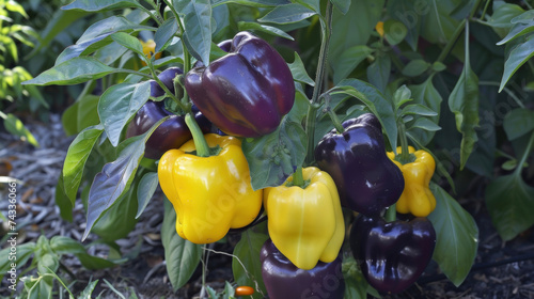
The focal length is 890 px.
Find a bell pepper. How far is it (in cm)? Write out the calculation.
Location: (209, 189)
Edge pixels: (189, 140), (225, 234)
Apparent span = √((225 − 189)² + (234 − 140)²) = 101 px
Actual span ≈ 9.1 cm
Depth = focal length × actual span / apparent span = 890 × 9.1 / 101 = 80.2 cm
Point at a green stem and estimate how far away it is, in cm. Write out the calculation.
Location: (198, 137)
Edge pixels: (187, 113), (206, 156)
Apparent span = √((206 − 187)² + (156 − 113)²) = 47 px
Actual span ≈ 4.2 cm
Depth = focal length × actual span / apparent span = 890 × 4.2 / 47 = 79.5 cm
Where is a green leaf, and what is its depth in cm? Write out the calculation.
Location: (466, 106)
Edge pixels: (462, 168), (466, 25)
Apparent span = √((466 − 462)² + (168 − 25)²) = 143 px
Actual span ≈ 15.5 cm
Depth = focal length × actual span / apparent span = 890 × 15.5 / 143 = 96.5 cm
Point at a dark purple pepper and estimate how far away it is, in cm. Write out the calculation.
Location: (244, 88)
Edge pixels: (190, 97), (292, 80)
Apparent span = √((292 − 190)² + (97 − 80)²) = 103 px
Actual span ≈ 8.8 cm
Depth = focal length × actual span / apparent span = 890 × 8.8 / 103 = 76.0 cm
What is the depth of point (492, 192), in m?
1.119
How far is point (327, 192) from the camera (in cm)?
79.3
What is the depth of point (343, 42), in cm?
99.4
